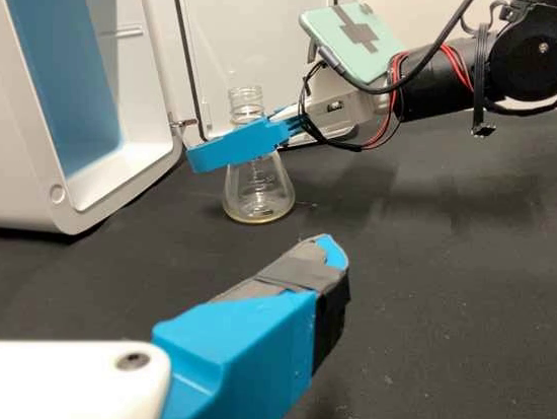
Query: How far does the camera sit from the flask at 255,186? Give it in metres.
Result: ~0.450 m.
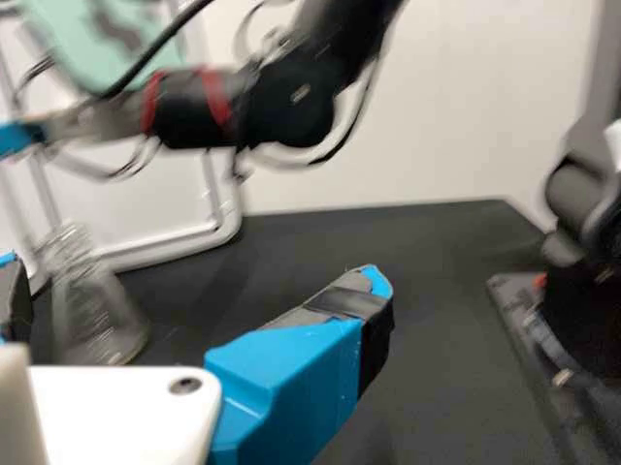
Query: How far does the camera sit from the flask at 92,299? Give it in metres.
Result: ~0.407 m.
